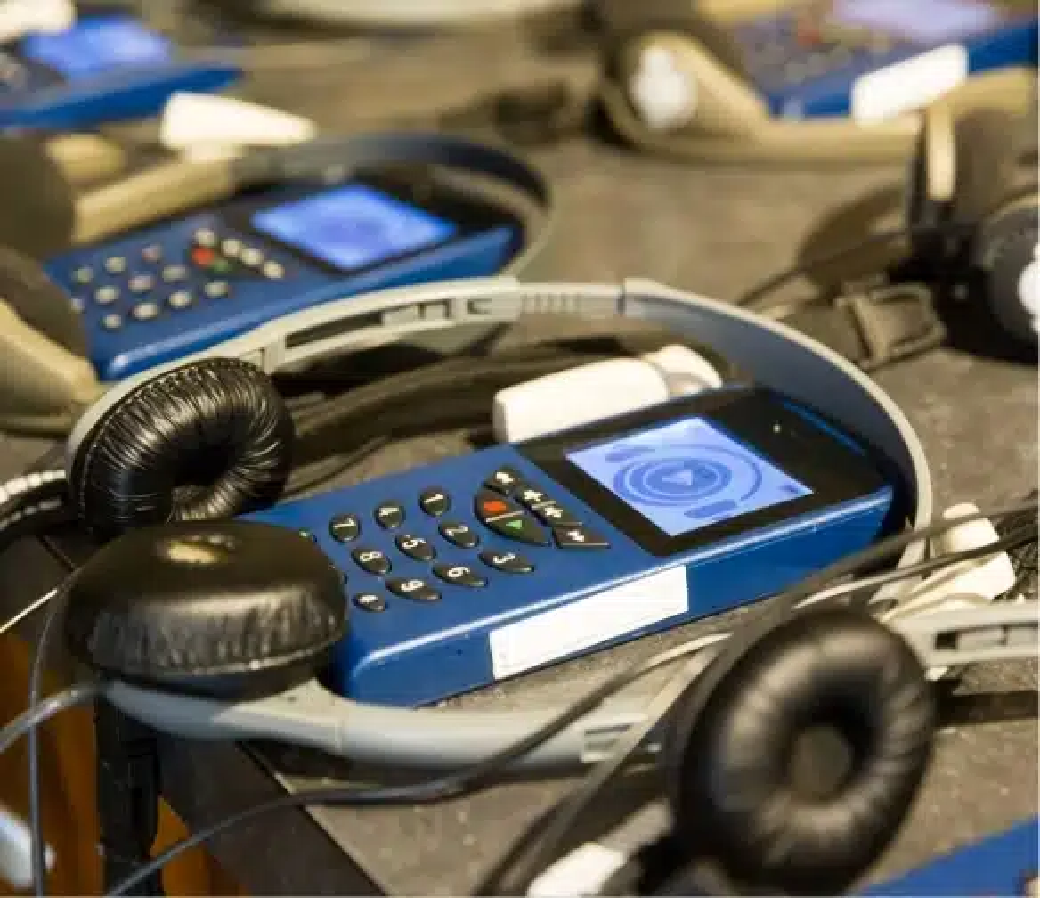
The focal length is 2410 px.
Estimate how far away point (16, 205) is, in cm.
68.2
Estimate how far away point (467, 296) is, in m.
0.59
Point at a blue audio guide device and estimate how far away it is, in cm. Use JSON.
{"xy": [586, 537], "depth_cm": 51.6}
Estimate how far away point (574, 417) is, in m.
0.58
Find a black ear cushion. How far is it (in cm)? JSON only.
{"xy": [207, 610], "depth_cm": 45.9}
